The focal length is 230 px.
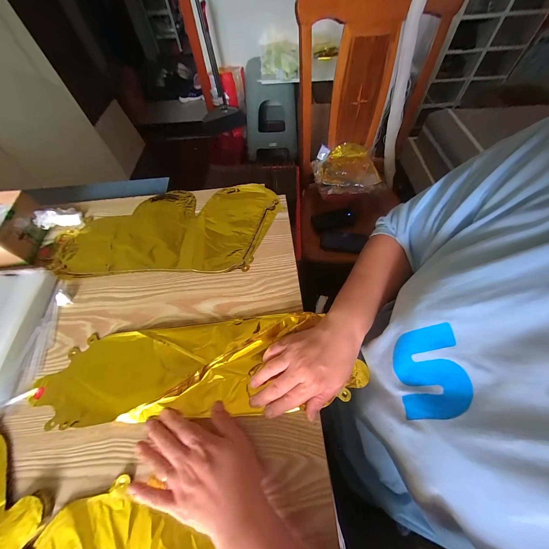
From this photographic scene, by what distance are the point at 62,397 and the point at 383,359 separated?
1.411 feet

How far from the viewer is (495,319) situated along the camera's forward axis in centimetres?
17.6

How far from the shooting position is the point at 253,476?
0.798ft

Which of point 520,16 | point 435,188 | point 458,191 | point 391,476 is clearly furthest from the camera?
point 520,16

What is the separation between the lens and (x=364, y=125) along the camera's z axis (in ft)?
3.140

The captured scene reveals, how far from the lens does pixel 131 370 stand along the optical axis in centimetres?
34.1

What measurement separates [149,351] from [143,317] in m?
0.061

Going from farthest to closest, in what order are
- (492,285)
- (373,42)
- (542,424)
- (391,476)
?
(373,42) → (391,476) → (492,285) → (542,424)

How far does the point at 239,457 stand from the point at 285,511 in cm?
7.9

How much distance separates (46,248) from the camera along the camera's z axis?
46.4 cm

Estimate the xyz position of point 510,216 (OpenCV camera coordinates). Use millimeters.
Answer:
(191, -47, 189)

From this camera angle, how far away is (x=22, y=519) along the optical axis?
257 mm

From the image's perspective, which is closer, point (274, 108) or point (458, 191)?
point (458, 191)

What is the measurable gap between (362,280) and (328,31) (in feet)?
8.480

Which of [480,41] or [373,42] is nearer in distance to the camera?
[373,42]

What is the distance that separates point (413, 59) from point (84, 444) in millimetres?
1318

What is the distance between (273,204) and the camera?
0.490 metres

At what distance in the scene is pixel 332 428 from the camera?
0.376 meters

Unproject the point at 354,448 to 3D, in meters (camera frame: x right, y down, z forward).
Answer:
(0.122, 0.266, 0.356)

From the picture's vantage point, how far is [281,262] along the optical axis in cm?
41.8

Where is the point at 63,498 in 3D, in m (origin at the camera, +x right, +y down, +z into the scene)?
(-0.246, 0.261, 0.272)

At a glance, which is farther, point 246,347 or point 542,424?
point 246,347

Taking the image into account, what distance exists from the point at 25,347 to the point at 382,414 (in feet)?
1.715
